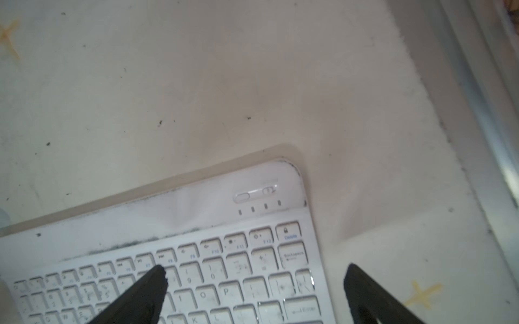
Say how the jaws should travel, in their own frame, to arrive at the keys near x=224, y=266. Left: 0.023 m, down: 0.031 m and forward: 0.027 m.
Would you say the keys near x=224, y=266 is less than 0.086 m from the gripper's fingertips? Yes.
